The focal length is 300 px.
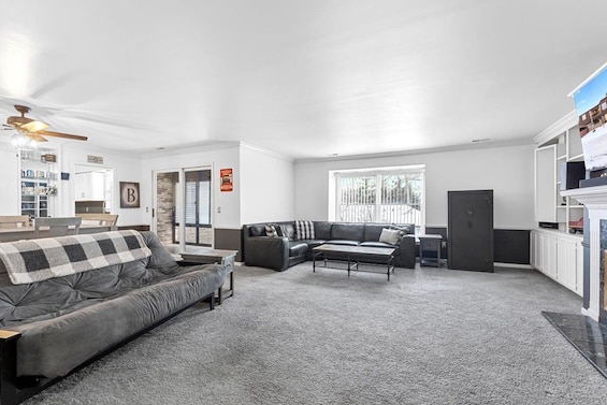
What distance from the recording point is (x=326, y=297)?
3858 mm

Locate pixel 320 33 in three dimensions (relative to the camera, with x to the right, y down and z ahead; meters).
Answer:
(0.12, -1.21, 2.14)

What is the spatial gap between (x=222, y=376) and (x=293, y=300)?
176 cm

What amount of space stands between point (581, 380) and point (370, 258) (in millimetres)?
3135

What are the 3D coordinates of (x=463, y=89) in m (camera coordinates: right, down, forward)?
(1.71, -1.21, 3.26)

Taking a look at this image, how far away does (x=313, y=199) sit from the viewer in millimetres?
7725

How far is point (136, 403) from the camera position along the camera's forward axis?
1.69m

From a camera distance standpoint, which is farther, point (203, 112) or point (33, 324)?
point (203, 112)

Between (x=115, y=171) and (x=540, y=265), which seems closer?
(x=540, y=265)

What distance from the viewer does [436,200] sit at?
650 cm

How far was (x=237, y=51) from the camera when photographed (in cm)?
236

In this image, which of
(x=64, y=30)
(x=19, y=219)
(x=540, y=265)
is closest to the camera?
(x=64, y=30)

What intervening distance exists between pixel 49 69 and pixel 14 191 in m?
3.92

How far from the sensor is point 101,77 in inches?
110

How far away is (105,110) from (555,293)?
6426 mm

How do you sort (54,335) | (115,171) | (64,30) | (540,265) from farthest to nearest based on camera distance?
(115,171), (540,265), (64,30), (54,335)

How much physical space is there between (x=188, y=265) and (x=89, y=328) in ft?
5.71

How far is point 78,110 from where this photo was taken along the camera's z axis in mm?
3724

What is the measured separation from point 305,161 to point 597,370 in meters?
6.36

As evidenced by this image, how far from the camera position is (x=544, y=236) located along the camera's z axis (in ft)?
16.6

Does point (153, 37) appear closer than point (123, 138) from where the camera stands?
Yes

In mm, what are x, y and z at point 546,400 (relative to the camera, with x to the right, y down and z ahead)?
(1452, 1186, 1854)

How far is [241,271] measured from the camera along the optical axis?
5.32 m
